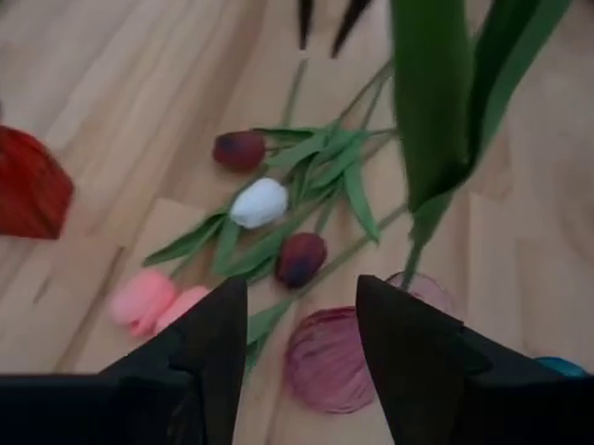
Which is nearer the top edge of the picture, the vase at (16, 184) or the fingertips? the vase at (16, 184)
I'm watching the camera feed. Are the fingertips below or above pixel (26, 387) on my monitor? above
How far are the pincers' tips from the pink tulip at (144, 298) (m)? 0.200 metres
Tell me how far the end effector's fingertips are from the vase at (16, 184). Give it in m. 0.237 metres
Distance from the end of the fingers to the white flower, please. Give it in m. 0.207 metres
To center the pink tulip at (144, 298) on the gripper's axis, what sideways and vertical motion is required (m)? left: 0.098 metres, down: 0.088 metres
